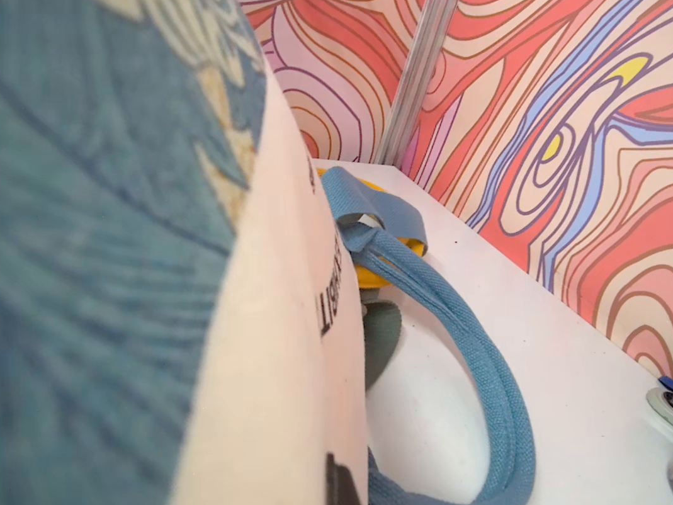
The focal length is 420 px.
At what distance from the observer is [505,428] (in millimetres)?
283

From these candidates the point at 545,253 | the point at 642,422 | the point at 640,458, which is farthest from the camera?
the point at 545,253

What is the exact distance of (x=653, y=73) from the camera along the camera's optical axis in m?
0.451

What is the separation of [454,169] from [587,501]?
1.595 feet

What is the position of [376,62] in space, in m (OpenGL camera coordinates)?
(0.064, 0.290, -0.691)

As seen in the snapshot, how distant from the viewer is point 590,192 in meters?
0.501

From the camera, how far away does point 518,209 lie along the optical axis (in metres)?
0.577

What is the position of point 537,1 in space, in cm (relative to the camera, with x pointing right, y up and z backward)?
(26.2, 30.5, -55.8)

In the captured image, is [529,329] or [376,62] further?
[376,62]

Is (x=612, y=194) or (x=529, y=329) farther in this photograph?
(x=612, y=194)

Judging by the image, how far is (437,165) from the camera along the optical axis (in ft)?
2.302

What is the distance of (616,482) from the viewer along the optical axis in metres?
0.287

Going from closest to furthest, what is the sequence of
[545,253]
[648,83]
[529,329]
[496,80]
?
[529,329], [648,83], [545,253], [496,80]

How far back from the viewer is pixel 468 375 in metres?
0.335

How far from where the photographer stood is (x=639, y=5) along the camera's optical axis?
463 mm

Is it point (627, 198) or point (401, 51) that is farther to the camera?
point (401, 51)

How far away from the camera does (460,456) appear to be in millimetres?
268

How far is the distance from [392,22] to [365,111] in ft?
0.431

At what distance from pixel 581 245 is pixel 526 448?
1.034 ft

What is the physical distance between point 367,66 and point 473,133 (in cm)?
19.8

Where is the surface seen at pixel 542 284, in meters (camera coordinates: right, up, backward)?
(0.260, -0.038, -0.545)

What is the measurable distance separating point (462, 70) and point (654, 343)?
43.6cm

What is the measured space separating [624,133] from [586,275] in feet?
0.498
